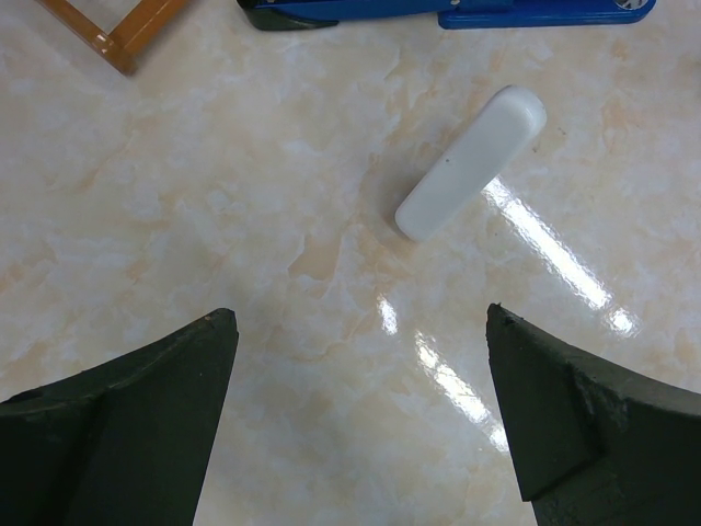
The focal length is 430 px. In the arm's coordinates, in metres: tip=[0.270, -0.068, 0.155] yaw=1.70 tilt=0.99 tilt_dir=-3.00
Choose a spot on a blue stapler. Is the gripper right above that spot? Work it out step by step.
Blue stapler: pixel (271, 15)
Spot straight below the gripper: (366, 316)
Offset right in the image ≈ -0.062 m
Offset up in the image ≈ 0.201 m
Image right, in the arm's axes = (cos(yaw), sin(yaw)) = (cos(1.70), sin(1.70)) = (-0.129, 0.992)
Image up, in the arm's axes = (-sin(yaw), cos(yaw)) = (-0.992, -0.129)
Move = offset right × image right + offset up × image up = -0.062 × (-0.129, 0.992) + 0.201 × (-0.992, -0.129) = (-0.191, -0.087) m
Target = tip + move = (0.270, -0.068) + (-0.191, -0.087) = (0.079, -0.155) m
Length of the move = √((-0.191)² + (-0.087)²) = 0.210 m
Lined up (within 0.02 m)? 0.210 ≥ 0.02, so no
